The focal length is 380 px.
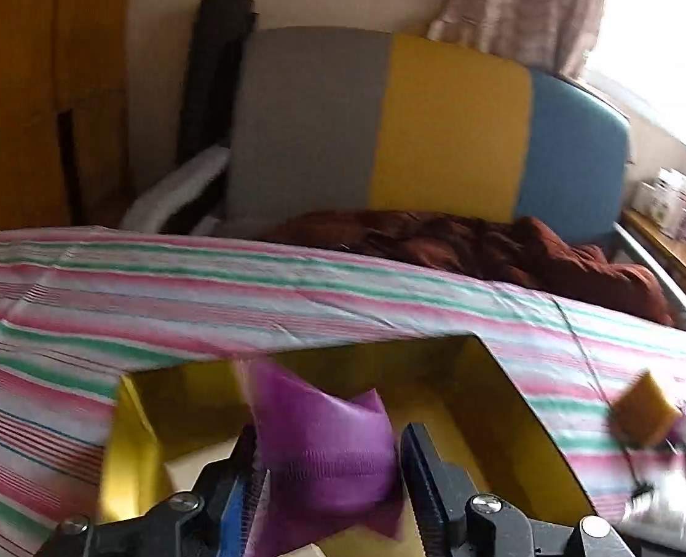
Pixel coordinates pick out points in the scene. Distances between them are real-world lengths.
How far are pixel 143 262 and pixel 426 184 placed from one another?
0.702 metres

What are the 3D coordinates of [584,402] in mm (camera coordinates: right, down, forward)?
(245, 115, 307)

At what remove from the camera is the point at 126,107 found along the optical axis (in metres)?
1.064

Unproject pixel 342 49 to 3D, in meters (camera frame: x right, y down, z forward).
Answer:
(0.003, -0.578, 0.822)

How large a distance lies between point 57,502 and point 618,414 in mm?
494

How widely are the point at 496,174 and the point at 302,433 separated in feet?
3.113

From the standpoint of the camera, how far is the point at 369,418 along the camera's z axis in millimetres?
102

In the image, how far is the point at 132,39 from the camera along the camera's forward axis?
0.947 metres

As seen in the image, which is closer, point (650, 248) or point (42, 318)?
point (42, 318)

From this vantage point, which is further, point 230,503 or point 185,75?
point 185,75

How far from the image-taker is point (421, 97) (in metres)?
0.844

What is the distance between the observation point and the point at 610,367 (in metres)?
0.362

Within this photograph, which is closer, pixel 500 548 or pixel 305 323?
pixel 500 548

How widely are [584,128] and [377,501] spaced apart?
1.121 meters

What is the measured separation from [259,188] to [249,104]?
227 mm

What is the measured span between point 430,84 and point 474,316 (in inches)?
26.98

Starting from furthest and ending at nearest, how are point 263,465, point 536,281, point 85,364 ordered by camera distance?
point 536,281 > point 85,364 > point 263,465

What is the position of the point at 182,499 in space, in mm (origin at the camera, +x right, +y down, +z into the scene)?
(-36, 49, 69)

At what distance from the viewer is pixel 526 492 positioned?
0.702 feet

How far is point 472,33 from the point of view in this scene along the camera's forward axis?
0.899 metres

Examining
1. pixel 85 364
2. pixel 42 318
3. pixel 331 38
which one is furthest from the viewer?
pixel 331 38

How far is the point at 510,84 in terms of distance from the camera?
823 mm

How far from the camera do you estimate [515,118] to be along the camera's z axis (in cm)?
84.4
